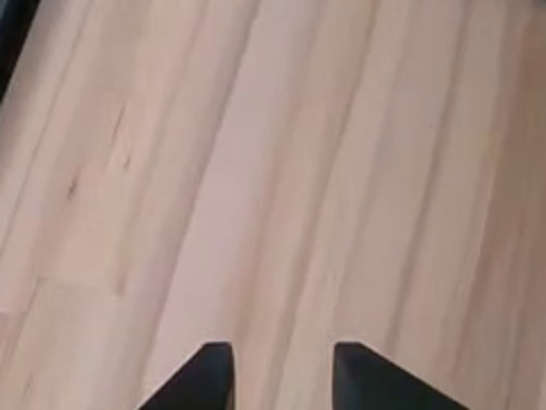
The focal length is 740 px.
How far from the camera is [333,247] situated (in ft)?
0.93

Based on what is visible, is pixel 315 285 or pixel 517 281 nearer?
pixel 517 281

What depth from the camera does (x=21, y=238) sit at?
34.0 cm

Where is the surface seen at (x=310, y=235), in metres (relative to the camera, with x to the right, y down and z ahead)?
(0.014, 0.012, 0.288)

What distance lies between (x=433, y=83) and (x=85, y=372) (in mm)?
183

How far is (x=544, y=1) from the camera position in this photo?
0.29 meters

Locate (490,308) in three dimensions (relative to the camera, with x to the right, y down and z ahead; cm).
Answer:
(7.3, 3.5, 25.4)

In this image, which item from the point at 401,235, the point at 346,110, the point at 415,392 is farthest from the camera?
the point at 346,110

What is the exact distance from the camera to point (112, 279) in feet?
1.03

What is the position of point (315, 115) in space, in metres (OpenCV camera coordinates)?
(0.017, -0.036, 0.307)

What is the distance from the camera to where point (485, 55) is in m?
0.29

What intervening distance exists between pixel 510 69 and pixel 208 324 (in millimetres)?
150

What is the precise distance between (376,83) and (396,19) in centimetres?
2.9

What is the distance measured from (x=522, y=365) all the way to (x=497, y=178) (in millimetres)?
67

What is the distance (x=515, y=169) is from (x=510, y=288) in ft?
0.14

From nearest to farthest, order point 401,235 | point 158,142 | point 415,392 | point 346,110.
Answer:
point 415,392 < point 401,235 < point 346,110 < point 158,142

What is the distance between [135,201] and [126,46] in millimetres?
84

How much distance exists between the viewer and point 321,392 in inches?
10.36

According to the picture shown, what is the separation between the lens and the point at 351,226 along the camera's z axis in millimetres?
283

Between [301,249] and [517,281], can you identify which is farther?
[301,249]

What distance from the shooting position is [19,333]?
320mm

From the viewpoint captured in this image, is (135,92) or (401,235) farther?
(135,92)

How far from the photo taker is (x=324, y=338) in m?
0.27
